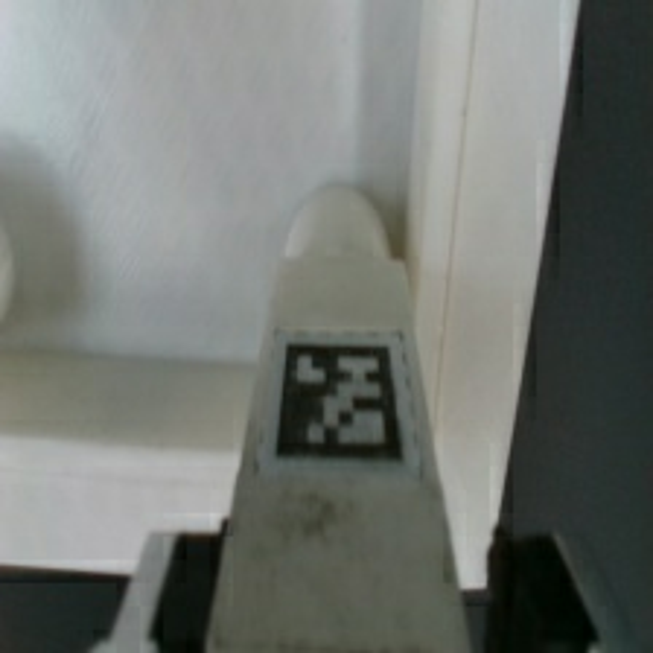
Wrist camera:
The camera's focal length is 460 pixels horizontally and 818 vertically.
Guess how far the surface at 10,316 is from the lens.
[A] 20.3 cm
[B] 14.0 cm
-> B
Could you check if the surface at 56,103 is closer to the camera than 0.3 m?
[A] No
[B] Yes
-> B
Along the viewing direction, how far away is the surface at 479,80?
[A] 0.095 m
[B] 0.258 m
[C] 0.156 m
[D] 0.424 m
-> A
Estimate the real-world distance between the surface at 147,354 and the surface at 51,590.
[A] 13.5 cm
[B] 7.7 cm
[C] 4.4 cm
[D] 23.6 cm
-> B
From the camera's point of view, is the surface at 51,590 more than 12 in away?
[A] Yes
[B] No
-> B
